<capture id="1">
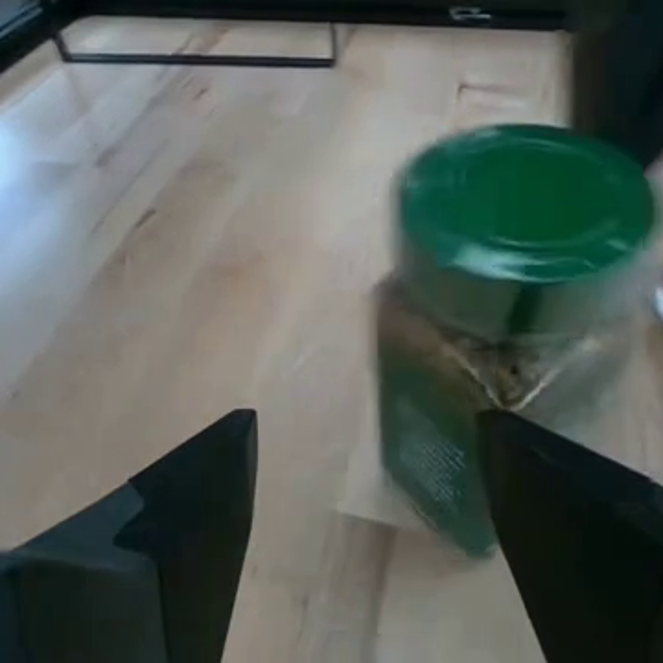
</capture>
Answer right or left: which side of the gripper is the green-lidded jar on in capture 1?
right
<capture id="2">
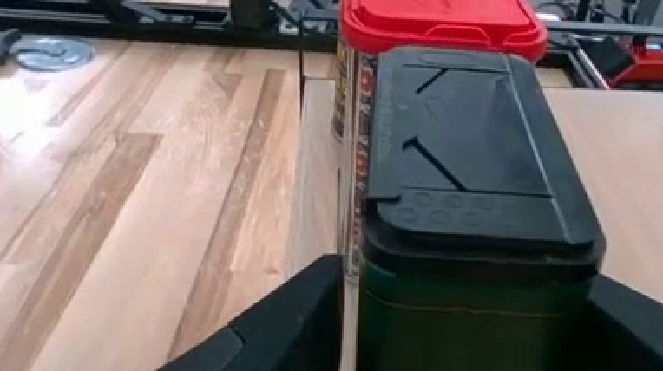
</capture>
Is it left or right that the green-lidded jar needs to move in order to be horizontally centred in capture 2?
left
